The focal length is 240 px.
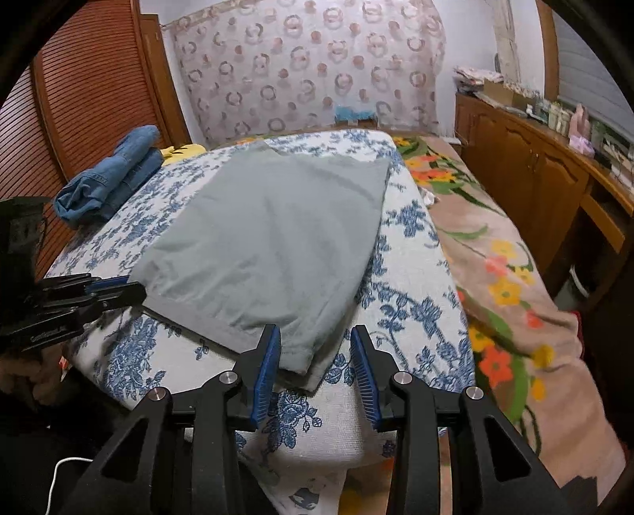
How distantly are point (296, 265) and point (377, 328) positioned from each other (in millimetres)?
65

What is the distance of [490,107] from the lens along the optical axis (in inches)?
42.66

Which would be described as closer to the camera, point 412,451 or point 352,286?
point 412,451

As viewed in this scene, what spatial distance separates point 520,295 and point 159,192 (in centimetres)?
69.5

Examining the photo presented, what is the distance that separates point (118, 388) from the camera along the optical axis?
0.118 m

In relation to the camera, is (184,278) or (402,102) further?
(402,102)

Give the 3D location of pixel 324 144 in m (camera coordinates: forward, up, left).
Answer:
(0.336, 0.192, -0.017)

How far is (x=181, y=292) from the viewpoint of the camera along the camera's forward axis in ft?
0.526

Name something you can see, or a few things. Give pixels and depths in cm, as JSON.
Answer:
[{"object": "pants", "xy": [270, 246], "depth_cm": 17.8}, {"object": "patterned curtain", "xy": [309, 71], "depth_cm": 156.3}]

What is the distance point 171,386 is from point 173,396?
0.066 metres

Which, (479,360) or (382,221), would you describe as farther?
(479,360)

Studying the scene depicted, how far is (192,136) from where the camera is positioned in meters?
2.020

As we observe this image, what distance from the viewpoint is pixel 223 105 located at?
180.5cm

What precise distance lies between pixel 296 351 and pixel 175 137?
160.3 cm

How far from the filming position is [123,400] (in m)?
0.113

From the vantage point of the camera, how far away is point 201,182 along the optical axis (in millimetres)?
317

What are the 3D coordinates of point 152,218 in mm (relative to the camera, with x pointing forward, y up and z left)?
(278, 73, 214)

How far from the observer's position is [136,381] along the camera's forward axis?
121 millimetres
